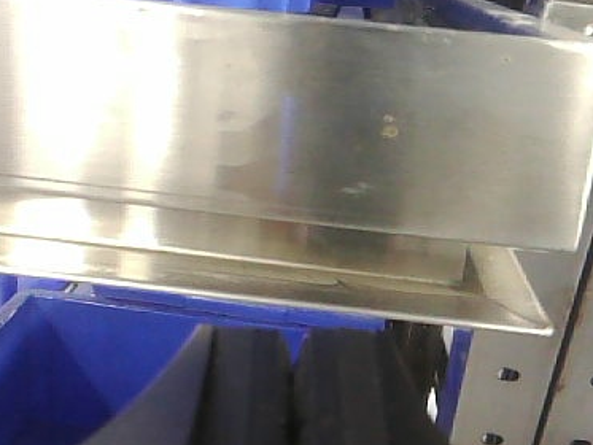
Question: How much distance separates the camera from the steel rail at (x=185, y=108)?
Answer: 0.256 m from the camera.

Question: How much distance separates the camera from the surface at (x=492, y=388)?
Answer: 0.459 m from the camera.

Question: How much distance separates the camera from the surface at (x=326, y=280)?
Answer: 0.288 m from the camera.

